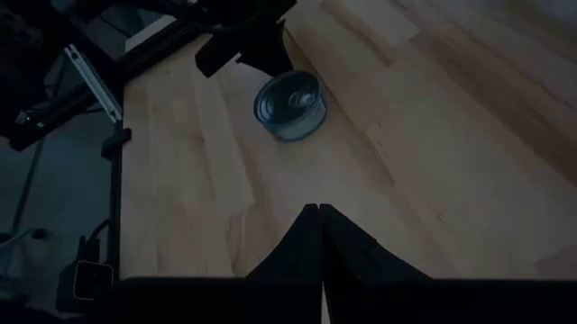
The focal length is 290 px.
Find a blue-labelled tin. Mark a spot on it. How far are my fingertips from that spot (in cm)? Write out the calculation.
Where the fingertips would meet: at (318, 212), depth ≈ 10.9 cm
Blue-labelled tin: at (289, 102), depth ≈ 34.5 cm
Forward = object depth - fingertip depth = 34.5 - 10.9 = 23.6 cm
Right of the fingertips ≈ -1.1 cm
Down from the fingertips ≈ -9.0 cm
Total distance = √(forward² + right² + down²) = √(23.6² + (-1.1)² + (-9.0)²) = 25.3 cm
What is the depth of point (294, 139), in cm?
35.2
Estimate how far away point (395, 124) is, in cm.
31.3
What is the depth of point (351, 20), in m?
0.43
